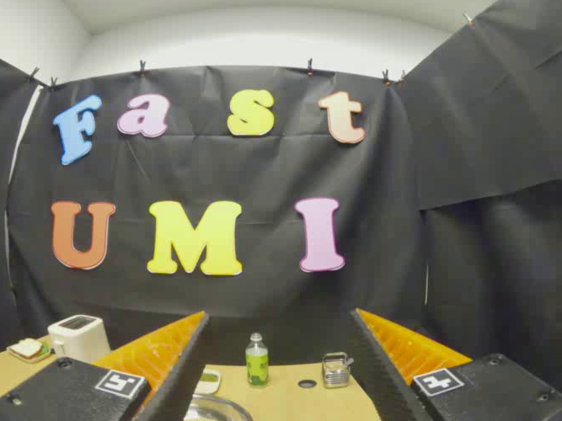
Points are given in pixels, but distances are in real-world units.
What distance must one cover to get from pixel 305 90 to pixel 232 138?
432 mm

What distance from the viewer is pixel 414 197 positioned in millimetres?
1031

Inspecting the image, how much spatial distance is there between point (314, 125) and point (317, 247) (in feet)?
1.847

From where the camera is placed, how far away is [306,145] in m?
1.041

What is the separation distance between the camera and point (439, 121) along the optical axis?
89.5cm

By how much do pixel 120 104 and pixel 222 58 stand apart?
681 mm

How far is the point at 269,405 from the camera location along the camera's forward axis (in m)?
0.523

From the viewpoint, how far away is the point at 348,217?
3.268 ft

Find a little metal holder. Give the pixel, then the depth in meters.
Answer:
[334, 370], 0.608 meters

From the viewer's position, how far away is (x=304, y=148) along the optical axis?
103.8 centimetres

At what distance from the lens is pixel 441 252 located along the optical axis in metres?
0.870

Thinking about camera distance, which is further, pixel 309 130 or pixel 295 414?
pixel 309 130

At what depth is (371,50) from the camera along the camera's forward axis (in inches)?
61.55

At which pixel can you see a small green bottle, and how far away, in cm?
(257, 360), 61.3 cm

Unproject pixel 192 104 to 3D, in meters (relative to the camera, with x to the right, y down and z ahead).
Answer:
(-0.380, -0.520, 1.044)

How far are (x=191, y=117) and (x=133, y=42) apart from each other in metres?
1.134

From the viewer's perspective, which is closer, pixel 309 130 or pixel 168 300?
pixel 168 300

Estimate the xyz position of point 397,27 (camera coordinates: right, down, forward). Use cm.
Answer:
(100.3, -176.9, 163.6)

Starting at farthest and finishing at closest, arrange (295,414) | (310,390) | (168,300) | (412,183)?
(412,183) → (168,300) → (310,390) → (295,414)
